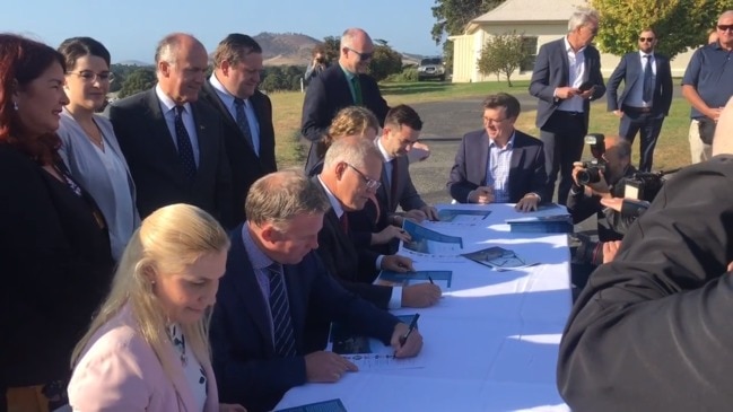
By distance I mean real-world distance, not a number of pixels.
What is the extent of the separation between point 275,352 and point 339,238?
0.80 metres

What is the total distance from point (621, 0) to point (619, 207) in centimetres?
2469

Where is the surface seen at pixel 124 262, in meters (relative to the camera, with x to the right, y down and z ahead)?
(-0.62, 0.15, 1.72)

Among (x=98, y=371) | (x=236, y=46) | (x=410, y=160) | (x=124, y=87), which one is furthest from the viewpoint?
(x=124, y=87)

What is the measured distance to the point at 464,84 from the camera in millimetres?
36250

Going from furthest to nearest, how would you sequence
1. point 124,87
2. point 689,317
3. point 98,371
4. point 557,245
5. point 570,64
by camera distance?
point 124,87 > point 570,64 > point 557,245 > point 98,371 > point 689,317

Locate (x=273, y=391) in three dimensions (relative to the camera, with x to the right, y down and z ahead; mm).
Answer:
(-276, 552, 1980)

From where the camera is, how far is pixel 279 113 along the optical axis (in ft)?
62.7

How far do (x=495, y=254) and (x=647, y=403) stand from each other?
2.51 meters

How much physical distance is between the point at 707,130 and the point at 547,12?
3230 centimetres

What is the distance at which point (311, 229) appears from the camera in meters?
2.16

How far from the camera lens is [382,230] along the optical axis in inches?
140

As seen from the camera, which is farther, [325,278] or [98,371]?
[325,278]

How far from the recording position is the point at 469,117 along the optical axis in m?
17.4

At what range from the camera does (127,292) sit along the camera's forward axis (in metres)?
1.67

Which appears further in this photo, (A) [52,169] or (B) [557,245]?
(B) [557,245]

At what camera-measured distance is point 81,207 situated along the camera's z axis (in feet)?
7.09

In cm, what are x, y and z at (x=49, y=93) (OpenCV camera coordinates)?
(-106, -38, 222)

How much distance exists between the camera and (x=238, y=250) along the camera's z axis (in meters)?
2.17

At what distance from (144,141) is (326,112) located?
6.19ft

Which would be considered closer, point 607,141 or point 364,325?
point 364,325

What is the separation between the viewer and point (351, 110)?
3822 millimetres

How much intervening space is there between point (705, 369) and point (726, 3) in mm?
29282
